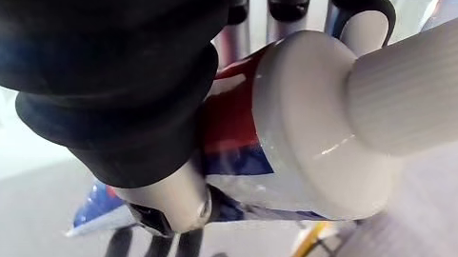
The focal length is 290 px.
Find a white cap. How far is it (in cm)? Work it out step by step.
Location: (437, 85)
Edges: (413, 36), (456, 139)
Apparent size = √((456 − 413)² + (139 − 36)²) = 112 px
Real size ≈ 2.4 cm
Distance from the camera = focal length × real size ÷ apparent size = 290 × 2.4 ÷ 112 = 6.2 cm
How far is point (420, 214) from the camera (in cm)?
48.9
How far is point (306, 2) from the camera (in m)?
0.11
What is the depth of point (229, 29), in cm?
11.1
